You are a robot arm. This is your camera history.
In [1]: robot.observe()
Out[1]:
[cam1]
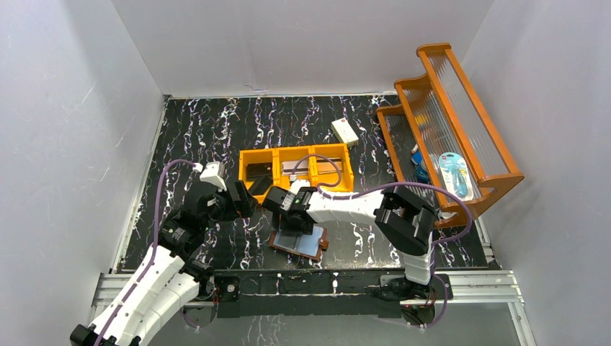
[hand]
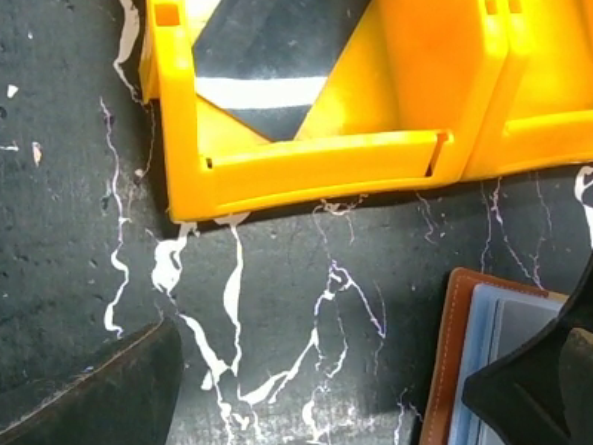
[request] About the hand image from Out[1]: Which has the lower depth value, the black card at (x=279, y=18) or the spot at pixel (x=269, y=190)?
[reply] The spot at pixel (x=269, y=190).
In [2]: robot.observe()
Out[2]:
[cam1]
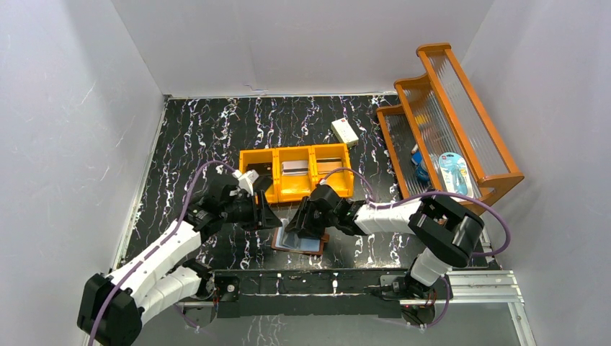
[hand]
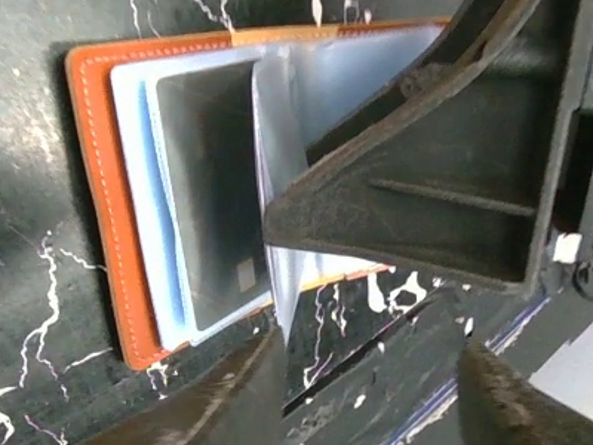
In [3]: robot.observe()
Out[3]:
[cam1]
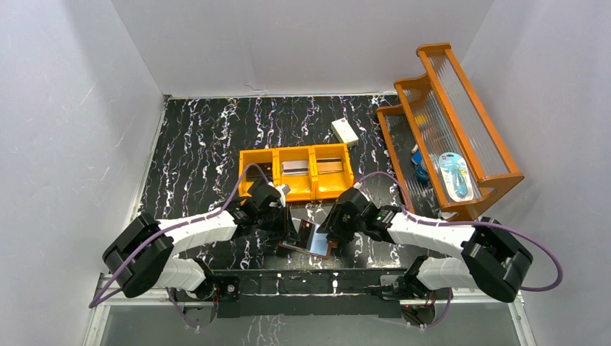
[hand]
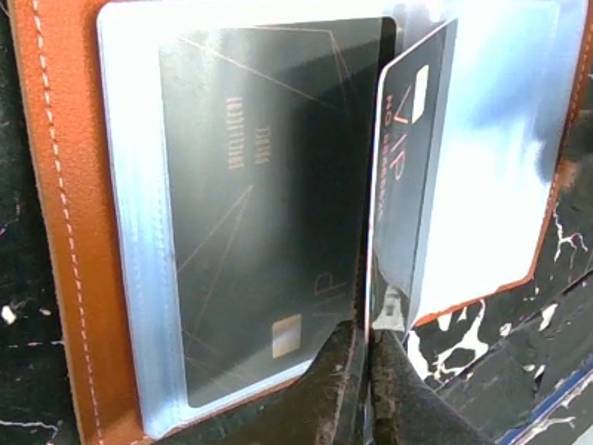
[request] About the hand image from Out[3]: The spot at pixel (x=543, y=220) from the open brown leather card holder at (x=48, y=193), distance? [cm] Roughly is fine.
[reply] About 16 centimetres.
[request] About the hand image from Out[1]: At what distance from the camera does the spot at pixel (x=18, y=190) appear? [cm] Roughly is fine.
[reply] About 25 centimetres.
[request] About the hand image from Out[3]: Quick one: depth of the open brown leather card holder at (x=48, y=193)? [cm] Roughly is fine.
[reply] About 12 centimetres.
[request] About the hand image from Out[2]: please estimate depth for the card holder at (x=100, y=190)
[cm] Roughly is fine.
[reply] About 20 centimetres.
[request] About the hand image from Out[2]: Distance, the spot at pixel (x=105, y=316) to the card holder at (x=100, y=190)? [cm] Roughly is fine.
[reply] About 4 centimetres.
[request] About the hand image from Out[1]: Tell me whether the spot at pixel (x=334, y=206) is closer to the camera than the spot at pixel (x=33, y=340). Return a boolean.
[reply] False
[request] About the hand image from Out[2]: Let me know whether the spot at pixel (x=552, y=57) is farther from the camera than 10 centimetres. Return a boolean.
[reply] True
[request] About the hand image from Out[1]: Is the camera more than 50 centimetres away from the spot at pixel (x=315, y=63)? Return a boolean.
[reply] False
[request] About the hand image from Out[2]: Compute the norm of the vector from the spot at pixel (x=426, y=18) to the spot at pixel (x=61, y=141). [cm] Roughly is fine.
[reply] About 17 centimetres.
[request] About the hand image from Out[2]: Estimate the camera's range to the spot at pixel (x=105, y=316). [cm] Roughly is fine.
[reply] About 22 centimetres.
